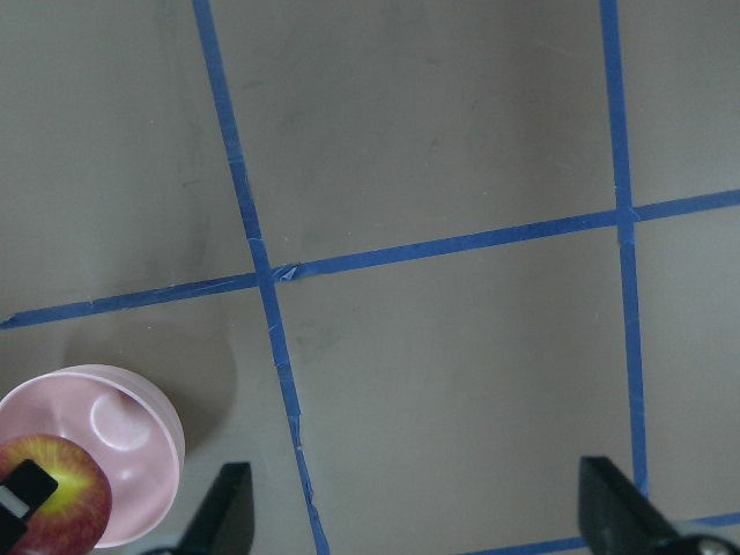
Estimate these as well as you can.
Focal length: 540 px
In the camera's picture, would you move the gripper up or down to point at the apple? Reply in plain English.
Down, in the image.
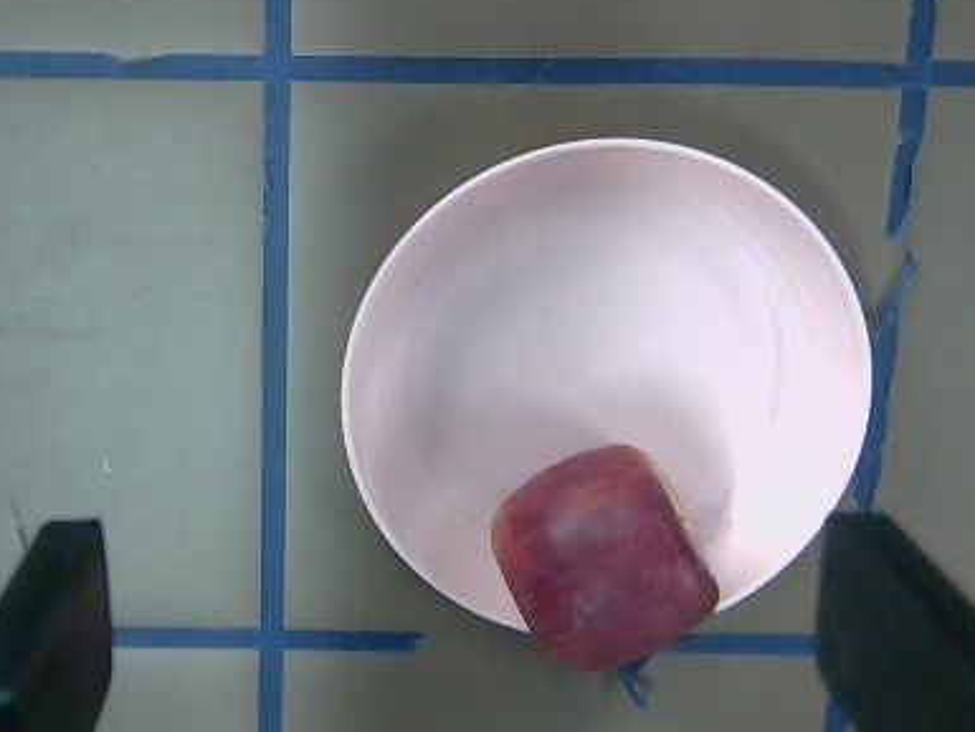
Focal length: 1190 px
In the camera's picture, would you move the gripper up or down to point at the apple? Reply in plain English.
Down, in the image.
